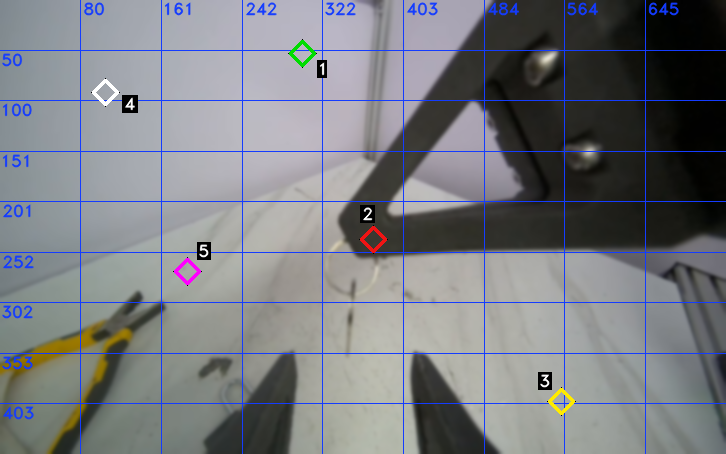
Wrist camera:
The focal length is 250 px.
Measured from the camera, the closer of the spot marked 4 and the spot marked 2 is the spot marked 2.
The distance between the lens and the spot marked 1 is 0.54m.
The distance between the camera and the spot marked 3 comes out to 0.27m.
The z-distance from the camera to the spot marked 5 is 0.38m.
